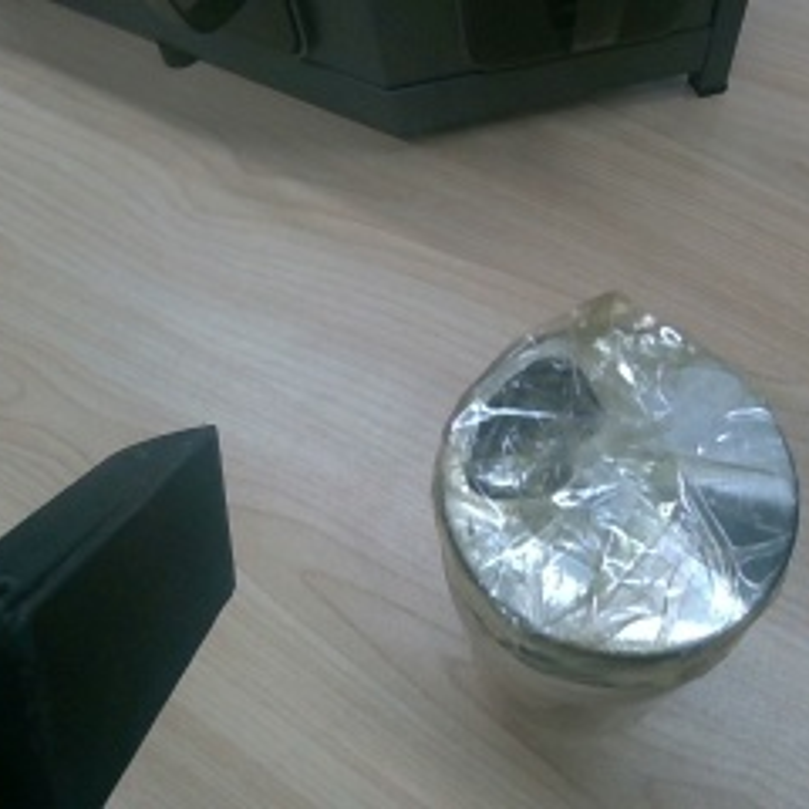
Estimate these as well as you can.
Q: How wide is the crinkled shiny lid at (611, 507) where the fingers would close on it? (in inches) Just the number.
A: 2.0
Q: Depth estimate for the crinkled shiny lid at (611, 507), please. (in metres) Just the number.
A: 0.103
